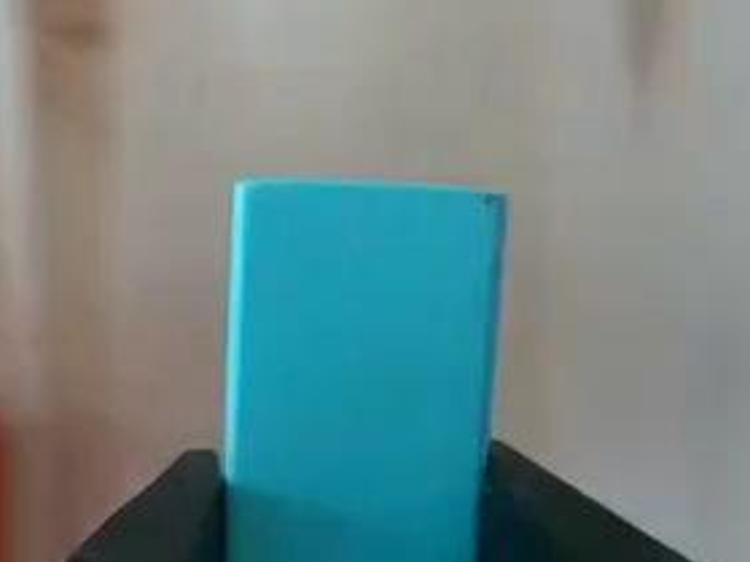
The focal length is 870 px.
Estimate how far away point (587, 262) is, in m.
0.15
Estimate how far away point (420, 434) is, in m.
0.09
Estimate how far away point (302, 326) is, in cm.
8.8
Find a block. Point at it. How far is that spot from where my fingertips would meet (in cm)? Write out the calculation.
Where the fingertips would meet: at (343, 494), depth ≈ 11.0 cm
Block: at (366, 262), depth ≈ 8.7 cm
Ahead = object depth − fingertip depth = 8.7 − 11.0 = -2.3 cm
Right of the fingertips ≈ 0.0 cm
Down from the fingertips ≈ -2.7 cm
Straight-line distance = √(ahead² + right² + down²) = √((-2.3)² + 0.0² + (-2.7)²) = 3.5 cm
